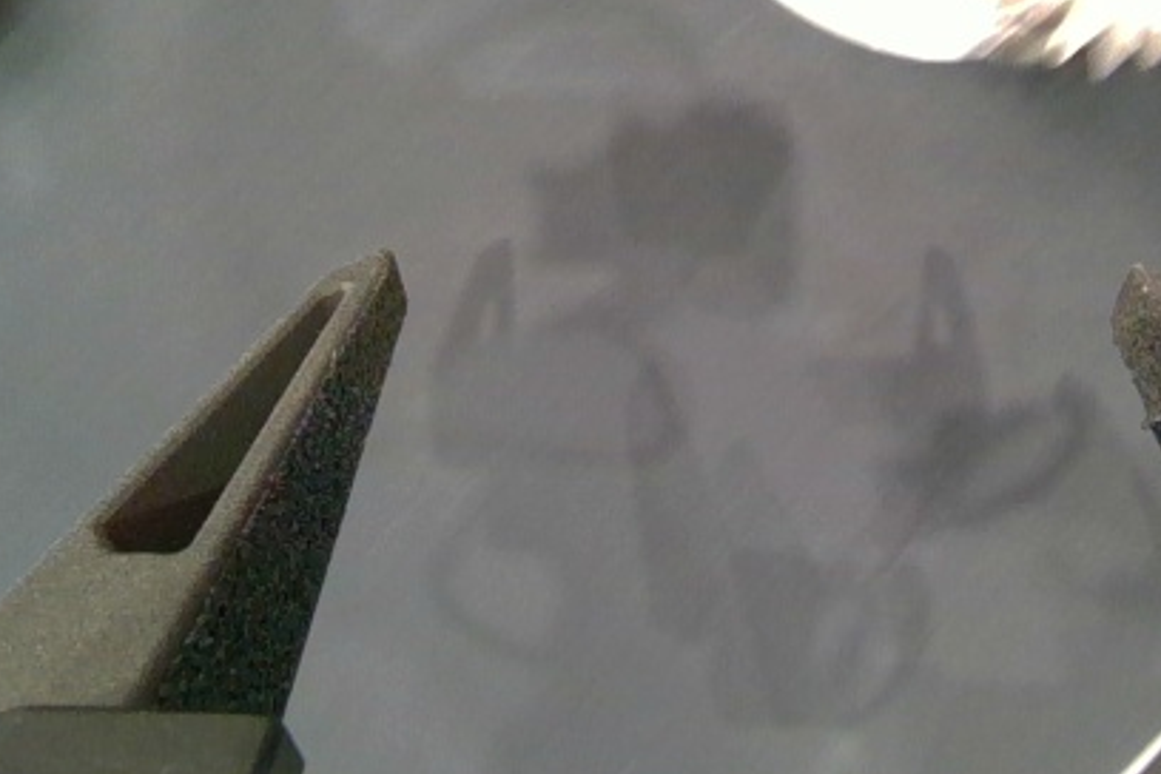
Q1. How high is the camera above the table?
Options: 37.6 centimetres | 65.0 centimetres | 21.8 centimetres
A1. 21.8 centimetres

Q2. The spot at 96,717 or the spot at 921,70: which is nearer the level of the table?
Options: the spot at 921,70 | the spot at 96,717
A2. the spot at 921,70

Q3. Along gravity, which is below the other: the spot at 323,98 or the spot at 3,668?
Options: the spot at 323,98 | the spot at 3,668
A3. the spot at 323,98

